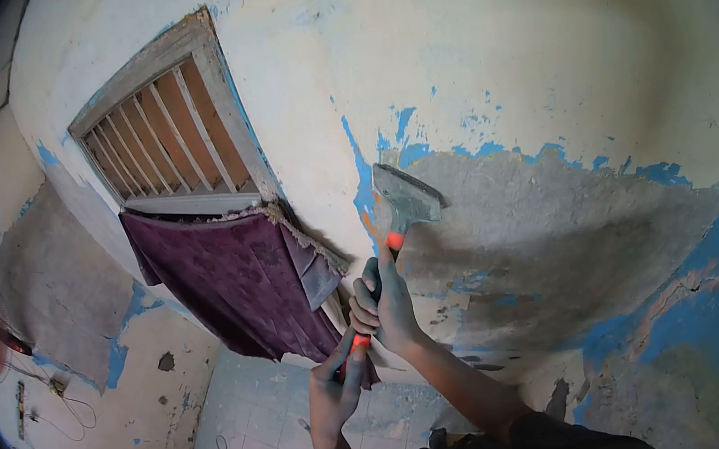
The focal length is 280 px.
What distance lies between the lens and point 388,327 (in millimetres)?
315

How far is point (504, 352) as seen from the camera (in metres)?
0.850

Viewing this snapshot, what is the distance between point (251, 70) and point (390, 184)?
215 mm

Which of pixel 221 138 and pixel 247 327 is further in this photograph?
pixel 247 327

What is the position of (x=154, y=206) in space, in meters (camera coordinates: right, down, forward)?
(-0.527, -0.046, 0.571)

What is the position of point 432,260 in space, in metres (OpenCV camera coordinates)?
(0.126, 0.062, 0.469)

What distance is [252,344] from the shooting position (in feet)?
3.808

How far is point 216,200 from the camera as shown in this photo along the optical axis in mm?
488

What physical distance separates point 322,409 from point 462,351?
0.731 metres

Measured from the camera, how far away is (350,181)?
0.361 meters

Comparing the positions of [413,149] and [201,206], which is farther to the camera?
[201,206]

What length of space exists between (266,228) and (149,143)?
32.5 centimetres

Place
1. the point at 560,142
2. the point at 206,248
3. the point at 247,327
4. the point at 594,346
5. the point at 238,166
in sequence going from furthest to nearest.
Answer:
the point at 247,327 → the point at 594,346 → the point at 206,248 → the point at 238,166 → the point at 560,142

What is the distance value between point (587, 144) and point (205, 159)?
609mm

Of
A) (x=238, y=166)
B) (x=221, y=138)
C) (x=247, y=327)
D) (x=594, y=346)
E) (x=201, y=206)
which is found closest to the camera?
(x=221, y=138)

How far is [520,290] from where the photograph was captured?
50.2 cm

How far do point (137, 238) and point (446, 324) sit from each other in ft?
3.211

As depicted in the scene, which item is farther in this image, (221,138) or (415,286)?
(415,286)

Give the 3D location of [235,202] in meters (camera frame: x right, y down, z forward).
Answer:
(-0.228, -0.040, 0.475)

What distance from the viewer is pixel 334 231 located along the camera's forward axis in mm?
462

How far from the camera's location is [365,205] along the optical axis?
1.265 feet

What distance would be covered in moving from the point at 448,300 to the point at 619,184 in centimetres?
42.8

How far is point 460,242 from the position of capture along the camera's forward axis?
420 millimetres
